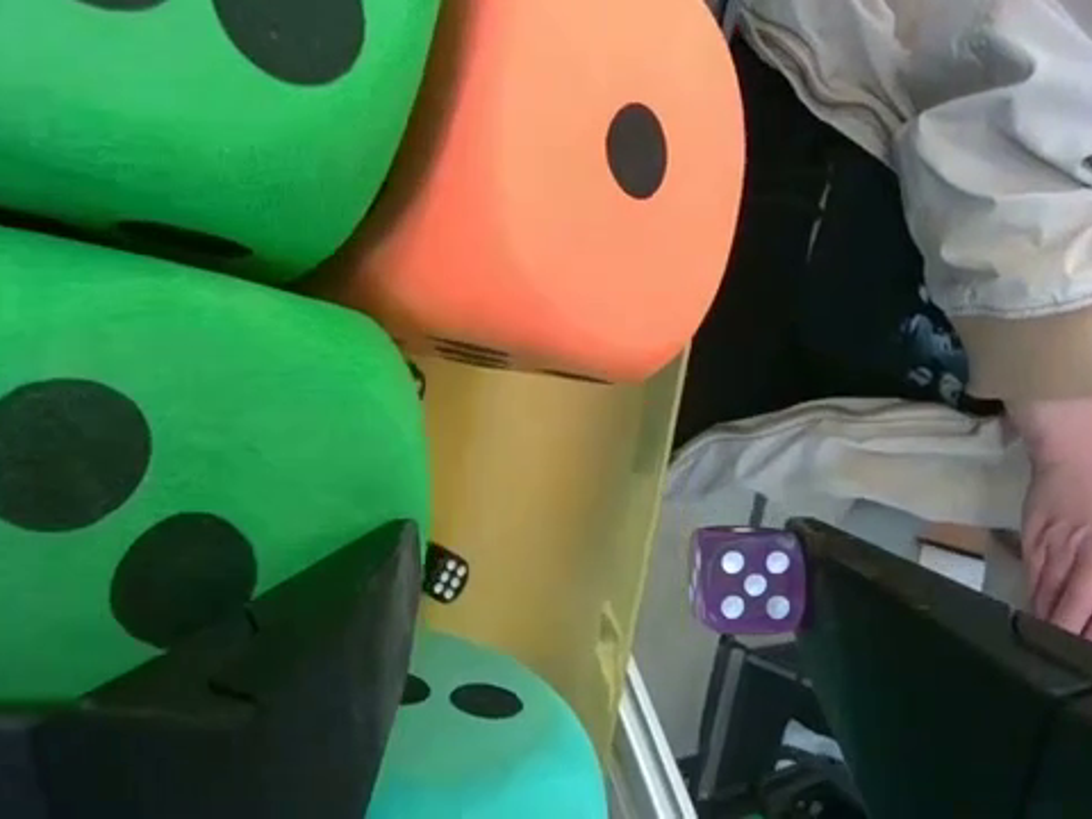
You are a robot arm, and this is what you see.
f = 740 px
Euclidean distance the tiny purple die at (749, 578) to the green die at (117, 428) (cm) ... 7.9
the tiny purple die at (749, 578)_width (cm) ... 1.5
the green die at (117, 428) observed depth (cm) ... 8.3
